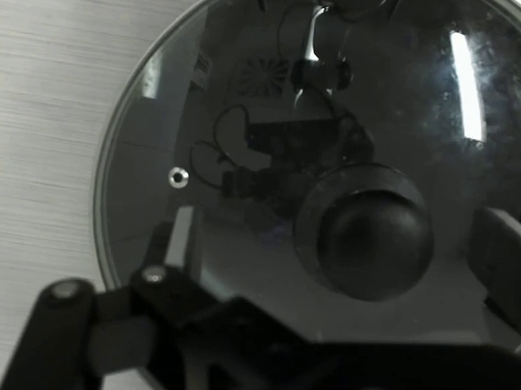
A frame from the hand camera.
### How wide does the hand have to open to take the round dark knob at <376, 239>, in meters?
0.043

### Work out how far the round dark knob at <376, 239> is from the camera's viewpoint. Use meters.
0.185

